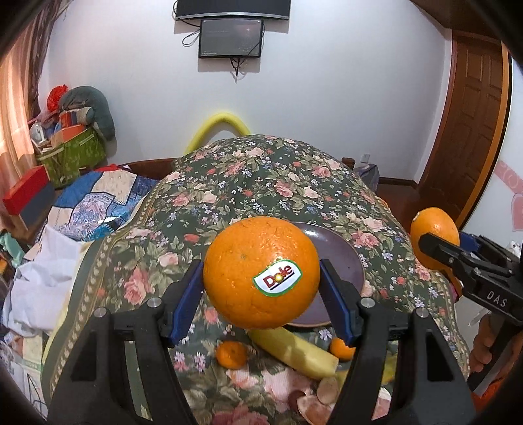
Q: What length does the Dole sticker @ (278, 278) have? Don't use digits.
A: two centimetres
Q: Determine whether the dark purple plate @ (340, 258) or the Dole sticker @ (278, 278) is closer to the camera.
A: the Dole sticker
